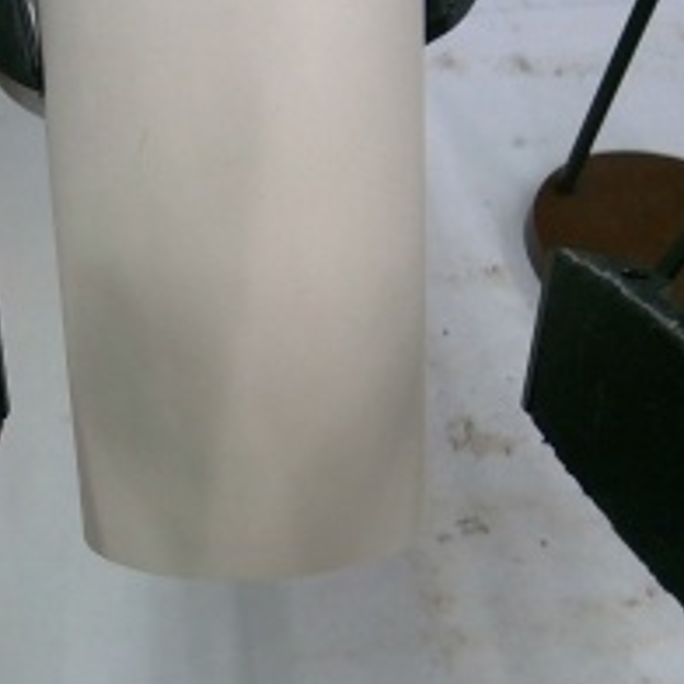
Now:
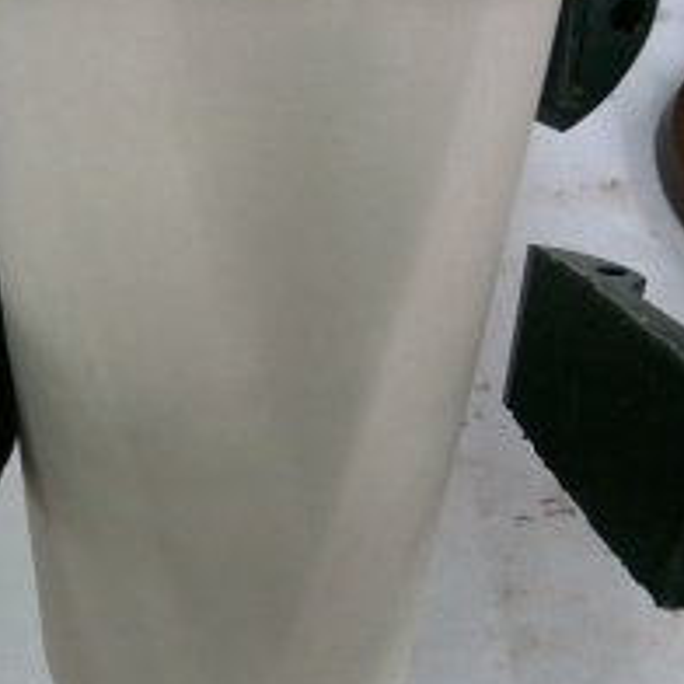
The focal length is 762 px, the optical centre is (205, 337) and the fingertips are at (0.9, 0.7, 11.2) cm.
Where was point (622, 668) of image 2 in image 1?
[539, 655]
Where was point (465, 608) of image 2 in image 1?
[403, 615]
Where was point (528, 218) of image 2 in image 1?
[432, 298]
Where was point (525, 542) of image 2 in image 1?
[447, 557]
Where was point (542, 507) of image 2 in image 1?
[460, 527]
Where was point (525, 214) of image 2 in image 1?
[431, 294]
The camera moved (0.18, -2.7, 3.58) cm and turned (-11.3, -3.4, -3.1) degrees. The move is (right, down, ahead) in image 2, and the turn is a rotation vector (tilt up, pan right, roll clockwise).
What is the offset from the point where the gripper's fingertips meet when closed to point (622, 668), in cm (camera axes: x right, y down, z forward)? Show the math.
Match in image 1: (539, 655)
Lens distortion: small
Without the rotation = (539, 655) rotated by (11.3, 3.4, 3.1) degrees = (558, 514)
Shift in y = 514 - 668 = -154 px
Pixels from centre = 514 - 337 = 177 px
Depth = (focal length × move down - pixels from centre × move ahead) / shift = (762 × (-2.7) - 177 × 3.58) / (-154) = (-2057.4 - 633.66) / (-154) = -2691.06 / (-154) = 17.5 cm
Right of the camera ≈ 9.7 cm
Down from the camera ≈ 7.7 cm
Offset = (right, down, depth) - fingertips = (9.7, 7.7, 17.5) - (0.9, 0.7, 11.2) = (8.8, 7.0, 6.3) cm
If I closed now, would that point be between the fingertips? no
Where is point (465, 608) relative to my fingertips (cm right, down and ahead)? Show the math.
Match in image 1: (403, 615)
Lens distortion: small
Without the rotation = (403, 615) rotated by (11.3, 3.4, 3.1) degrees = (430, 468)
Shift in y = 468 - 608 = -140 px
Pixels from centre = 468 - 337 = 131 px
Depth = (focal length × move down - pixels from centre × move ahead) / shift = (762 × (-2.7) - 131 × 3.58) / (-140) = (-2057.4 - 468.98) / (-140) = -2526.38 / (-140) = 18.0 cm
Right of the camera = (x - centre x) × depth / focal length = (465 - 205) × 18.0 / 762 = 6.1 cm
Down from the camera = (y - centre y) × depth / focal length = (608 - 337) × 18.0 / 762 = 6.4 cm
Offset = (right, down, depth) - fingertips = (6.1, 6.4, 18.0) - (0.9, 0.7, 11.2) = (5.2, 5.7, 6.8) cm
If I closed now, would that point be between the fingertips? no
